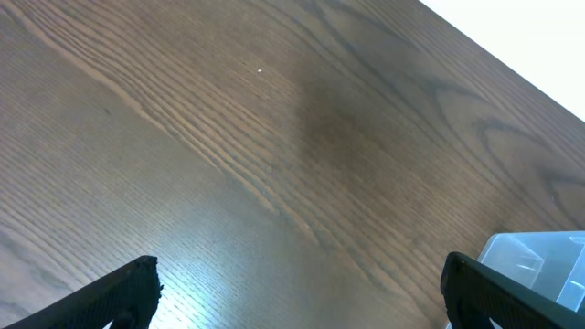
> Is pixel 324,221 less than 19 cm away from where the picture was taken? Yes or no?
No
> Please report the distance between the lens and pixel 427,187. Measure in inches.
That's 15.1 in.
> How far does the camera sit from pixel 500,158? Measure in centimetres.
Its depth is about 40.5 cm.
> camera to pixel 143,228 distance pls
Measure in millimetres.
Pixel 143,228 sits about 327 mm away.
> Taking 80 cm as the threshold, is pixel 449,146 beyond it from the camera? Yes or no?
No
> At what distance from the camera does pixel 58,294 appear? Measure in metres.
Close to 0.305 m.
